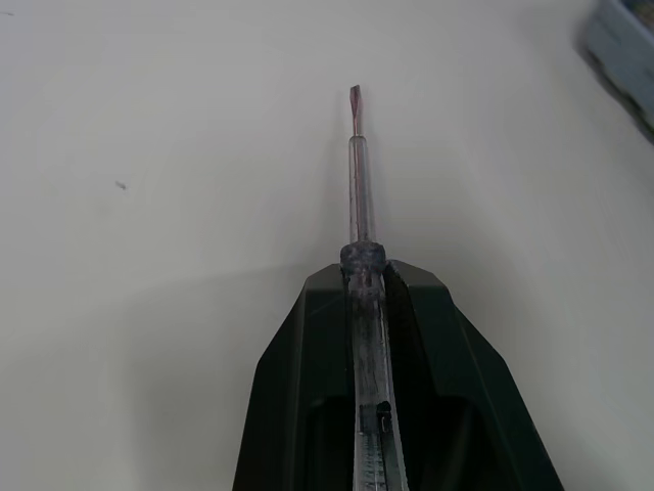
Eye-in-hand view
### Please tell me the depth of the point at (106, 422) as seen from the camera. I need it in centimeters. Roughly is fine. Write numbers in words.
nine centimetres

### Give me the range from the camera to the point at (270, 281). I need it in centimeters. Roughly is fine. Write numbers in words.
ten centimetres

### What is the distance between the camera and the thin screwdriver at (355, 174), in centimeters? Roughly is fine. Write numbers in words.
eleven centimetres

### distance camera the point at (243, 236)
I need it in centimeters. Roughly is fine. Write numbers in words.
eleven centimetres

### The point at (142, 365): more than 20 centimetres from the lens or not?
no

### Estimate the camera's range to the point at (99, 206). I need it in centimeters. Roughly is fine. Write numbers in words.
eleven centimetres

